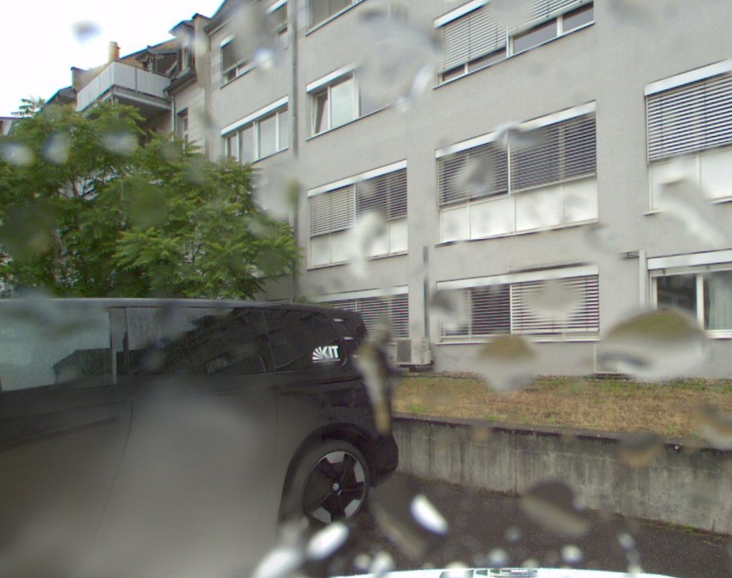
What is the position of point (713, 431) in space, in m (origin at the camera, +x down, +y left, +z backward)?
(1.19, -2.96, -4.61)

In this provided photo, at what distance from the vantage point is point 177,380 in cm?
441

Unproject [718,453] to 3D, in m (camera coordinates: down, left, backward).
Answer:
(1.21, -2.65, -4.05)

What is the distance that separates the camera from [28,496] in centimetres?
373

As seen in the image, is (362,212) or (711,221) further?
(362,212)

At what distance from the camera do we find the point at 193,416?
4344 millimetres

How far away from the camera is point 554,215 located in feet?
38.9

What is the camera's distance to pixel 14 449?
375 cm

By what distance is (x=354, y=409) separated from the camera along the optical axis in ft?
16.7

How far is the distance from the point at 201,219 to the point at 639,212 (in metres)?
10.3

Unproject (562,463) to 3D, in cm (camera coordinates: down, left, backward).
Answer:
(155, -179, -513)

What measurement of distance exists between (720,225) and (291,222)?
41.7 ft

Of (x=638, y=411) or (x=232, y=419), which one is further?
(x=638, y=411)

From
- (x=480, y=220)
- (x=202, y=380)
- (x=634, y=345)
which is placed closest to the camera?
(x=202, y=380)

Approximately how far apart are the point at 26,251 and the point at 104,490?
14.3 metres

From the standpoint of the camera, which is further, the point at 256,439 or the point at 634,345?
the point at 634,345

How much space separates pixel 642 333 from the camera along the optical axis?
9992mm

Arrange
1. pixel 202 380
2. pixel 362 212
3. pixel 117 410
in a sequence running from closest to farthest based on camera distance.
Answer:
pixel 117 410, pixel 202 380, pixel 362 212

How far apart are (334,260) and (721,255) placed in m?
10.9

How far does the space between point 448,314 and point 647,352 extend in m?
6.24

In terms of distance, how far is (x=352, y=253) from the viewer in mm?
16993

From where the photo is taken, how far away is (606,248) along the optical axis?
10709 mm

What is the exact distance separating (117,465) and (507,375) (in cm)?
925
